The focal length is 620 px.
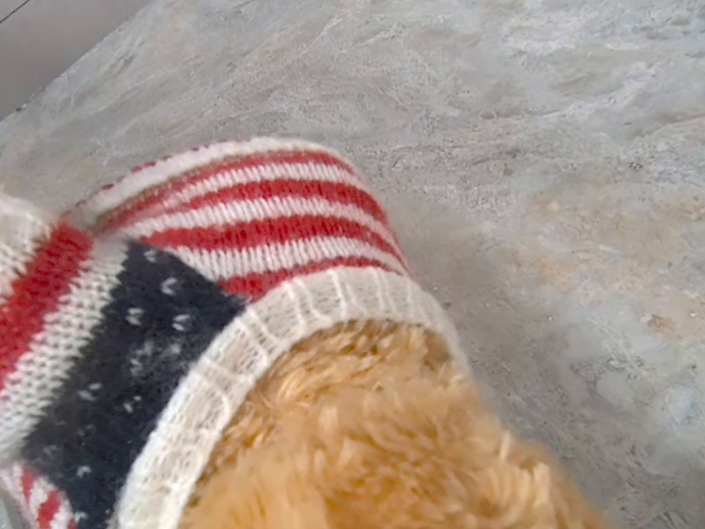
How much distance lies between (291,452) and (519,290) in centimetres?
21.1

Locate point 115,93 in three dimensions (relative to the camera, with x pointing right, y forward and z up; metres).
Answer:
(-0.205, 0.544, 0.132)

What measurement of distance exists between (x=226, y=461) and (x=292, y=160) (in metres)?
0.073

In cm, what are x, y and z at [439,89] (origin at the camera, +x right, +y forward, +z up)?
(5.1, 39.2, 9.5)

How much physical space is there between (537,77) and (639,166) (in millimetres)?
90

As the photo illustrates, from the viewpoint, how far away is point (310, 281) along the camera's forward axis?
0.114 meters

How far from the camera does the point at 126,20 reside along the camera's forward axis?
2.070ft

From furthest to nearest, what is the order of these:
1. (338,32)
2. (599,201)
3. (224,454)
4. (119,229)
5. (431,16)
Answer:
1. (338,32)
2. (431,16)
3. (599,201)
4. (119,229)
5. (224,454)

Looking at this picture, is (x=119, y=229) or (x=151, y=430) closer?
(x=151, y=430)

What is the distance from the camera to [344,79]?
43.4 cm

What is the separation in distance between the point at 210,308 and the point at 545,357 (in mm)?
182

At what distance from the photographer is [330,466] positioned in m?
0.085

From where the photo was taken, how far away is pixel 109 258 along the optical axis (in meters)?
0.118

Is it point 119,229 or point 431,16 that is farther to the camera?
point 431,16

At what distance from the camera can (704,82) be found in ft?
1.053

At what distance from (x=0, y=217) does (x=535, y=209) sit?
9.73 inches

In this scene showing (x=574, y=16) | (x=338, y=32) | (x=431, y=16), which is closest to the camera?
(x=574, y=16)

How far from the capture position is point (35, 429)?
0.347ft

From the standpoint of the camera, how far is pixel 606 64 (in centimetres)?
35.4

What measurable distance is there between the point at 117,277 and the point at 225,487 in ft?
0.152

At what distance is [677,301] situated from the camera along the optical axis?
25.3 cm

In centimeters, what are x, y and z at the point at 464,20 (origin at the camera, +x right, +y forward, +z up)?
(7.1, 42.7, 14.4)

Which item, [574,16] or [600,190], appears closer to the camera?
[600,190]
